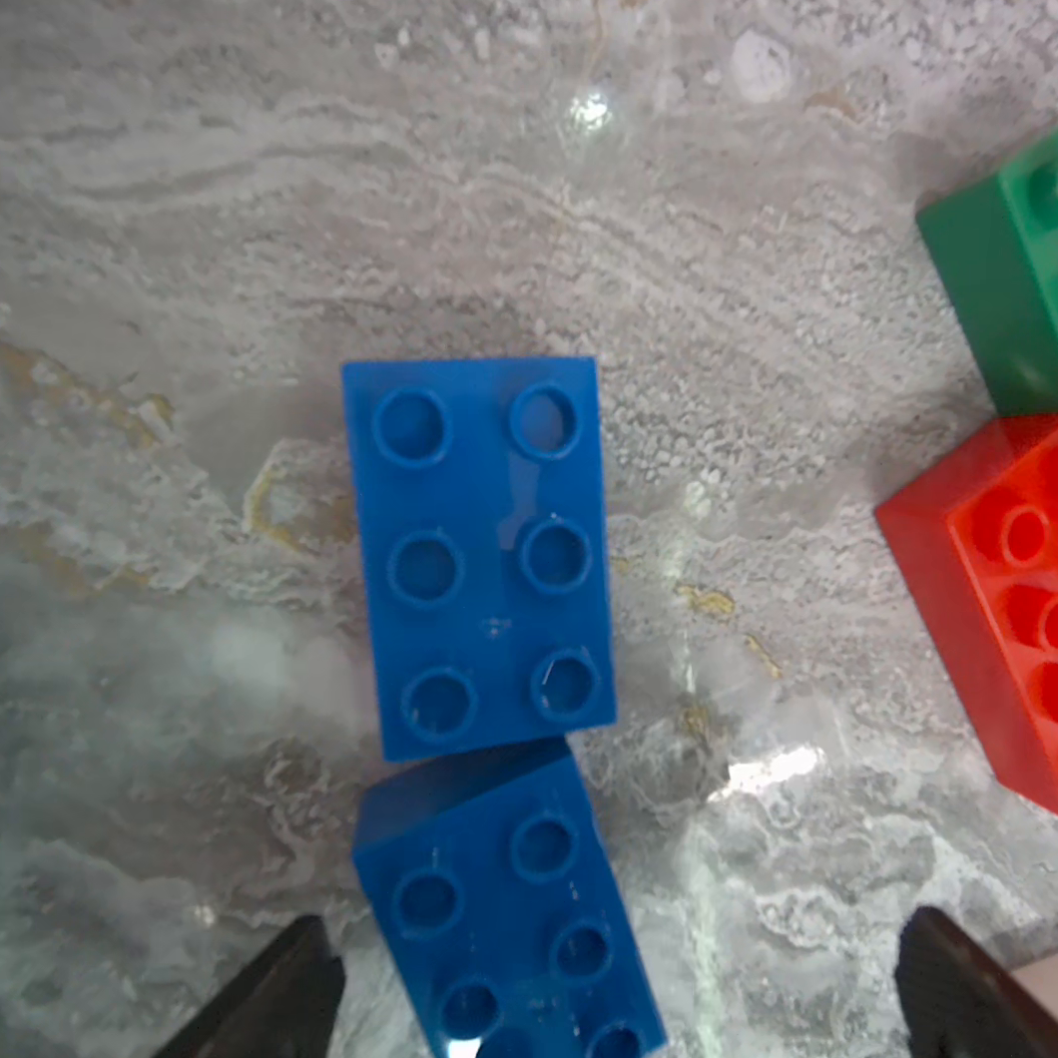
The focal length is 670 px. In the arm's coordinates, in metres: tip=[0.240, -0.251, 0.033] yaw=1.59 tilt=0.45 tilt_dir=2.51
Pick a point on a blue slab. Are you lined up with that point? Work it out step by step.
Blue slab: at (471, 436)
Going straight down, the gripper lands at: (620, 939)
Error right in the picture ≈ -0.019 m
Error up in the picture ≈ 0.066 m
Picture right, in the arm's axes = (cos(yaw), sin(yaw)) = (cos(1.59), sin(1.59)) = (-0.019, 1.000)
Picture up, in the arm's axes = (-sin(yaw), cos(yaw)) = (-1.000, -0.019)
Move = error right × picture right + error up × picture up = -0.019 × (-0.019, 1.000) + 0.066 × (-1.000, -0.019) = (-0.066, -0.020) m
Goal = tip + move = (0.240, -0.251) + (-0.066, -0.020) = (0.174, -0.271) m
Length of the move = √((-0.066)² + (-0.020)²) = 0.069 m
Lined up (within 0.02 m)? 0.069 ≥ 0.02, so no
